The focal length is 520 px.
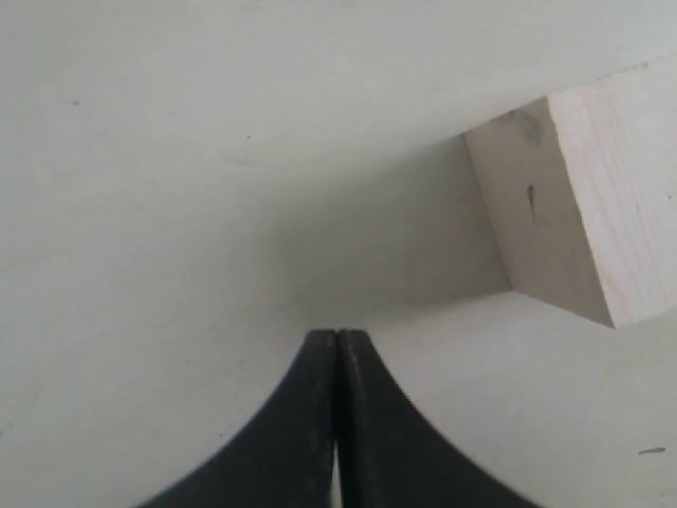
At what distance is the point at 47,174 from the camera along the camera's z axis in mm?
228

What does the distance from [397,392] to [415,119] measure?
0.572 feet

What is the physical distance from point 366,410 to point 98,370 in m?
0.19

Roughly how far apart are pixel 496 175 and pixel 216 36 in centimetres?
13.7

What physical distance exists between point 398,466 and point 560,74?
23.0 cm

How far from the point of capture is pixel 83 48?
228mm

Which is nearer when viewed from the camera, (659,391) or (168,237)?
(168,237)

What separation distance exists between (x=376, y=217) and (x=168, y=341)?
109mm

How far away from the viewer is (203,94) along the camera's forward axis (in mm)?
233

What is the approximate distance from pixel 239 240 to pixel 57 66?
4.25 inches

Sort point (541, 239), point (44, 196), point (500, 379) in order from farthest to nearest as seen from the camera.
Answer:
point (500, 379) > point (44, 196) > point (541, 239)

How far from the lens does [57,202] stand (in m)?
0.23

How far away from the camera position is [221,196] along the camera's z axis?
0.23 meters

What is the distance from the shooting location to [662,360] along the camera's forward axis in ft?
0.84

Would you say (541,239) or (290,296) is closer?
(541,239)

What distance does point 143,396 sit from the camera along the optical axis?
0.23 meters

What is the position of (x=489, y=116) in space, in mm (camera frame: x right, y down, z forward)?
(72, -53, 245)

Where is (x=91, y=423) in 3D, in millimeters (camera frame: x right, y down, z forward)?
(-109, 86, 234)

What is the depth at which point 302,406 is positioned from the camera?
8.3cm

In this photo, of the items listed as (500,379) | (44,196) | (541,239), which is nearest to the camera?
(541,239)

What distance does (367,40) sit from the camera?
0.784 feet

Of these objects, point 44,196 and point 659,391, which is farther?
point 659,391

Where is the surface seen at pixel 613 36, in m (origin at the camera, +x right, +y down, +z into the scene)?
(0.131, -0.092, 0.250)
